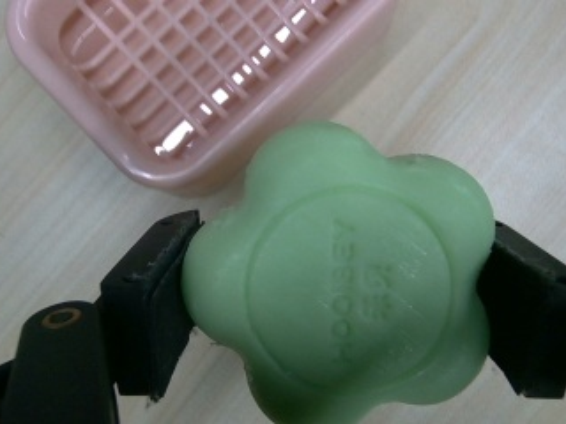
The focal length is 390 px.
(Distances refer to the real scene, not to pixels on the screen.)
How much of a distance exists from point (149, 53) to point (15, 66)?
2.43 inches

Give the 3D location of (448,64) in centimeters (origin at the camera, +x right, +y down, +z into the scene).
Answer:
(6.6, -5.9, 15.2)

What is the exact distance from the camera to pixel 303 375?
7.3 centimetres

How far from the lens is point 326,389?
0.073m

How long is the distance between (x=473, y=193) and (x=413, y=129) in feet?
0.283

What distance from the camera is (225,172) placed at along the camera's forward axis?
14.0 cm

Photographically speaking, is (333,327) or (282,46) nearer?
(333,327)

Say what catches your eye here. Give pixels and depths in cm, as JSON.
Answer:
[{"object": "pink soap dish", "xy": [156, 166], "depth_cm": 12.2}, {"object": "green flower-shaped soap", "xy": [338, 283], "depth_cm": 6.9}]

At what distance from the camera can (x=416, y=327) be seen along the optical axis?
0.071m

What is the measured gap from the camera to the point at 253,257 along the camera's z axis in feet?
0.226

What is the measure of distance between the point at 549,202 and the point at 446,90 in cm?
6.2

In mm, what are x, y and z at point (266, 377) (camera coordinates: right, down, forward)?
(-3, 32, 74)

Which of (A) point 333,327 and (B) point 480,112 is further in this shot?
(B) point 480,112

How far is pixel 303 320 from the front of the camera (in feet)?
0.232

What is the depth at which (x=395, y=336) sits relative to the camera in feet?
0.233

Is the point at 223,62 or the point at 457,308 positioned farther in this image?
the point at 223,62

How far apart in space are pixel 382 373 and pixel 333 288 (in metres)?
0.020

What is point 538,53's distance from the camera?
5.98 inches
